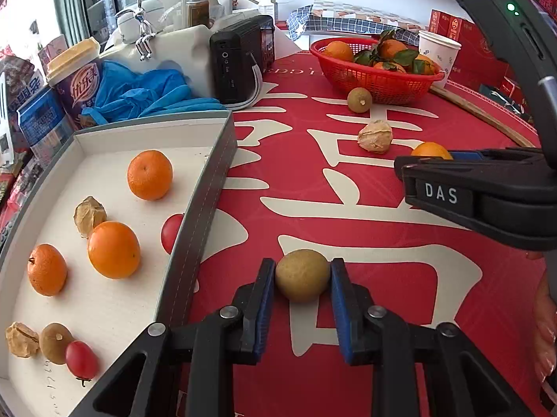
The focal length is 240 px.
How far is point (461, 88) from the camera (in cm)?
32.5
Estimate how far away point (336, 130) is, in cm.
21.3
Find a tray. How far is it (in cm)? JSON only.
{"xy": [213, 181], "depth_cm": 14.4}
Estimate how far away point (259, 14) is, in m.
0.28
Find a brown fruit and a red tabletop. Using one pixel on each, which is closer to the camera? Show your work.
Brown fruit: at (302, 280), depth ≈ 10.4 cm
Red tabletop: at (347, 212), depth ≈ 15.4 cm
Depths: 10.4 < 15.4
Closer: brown fruit
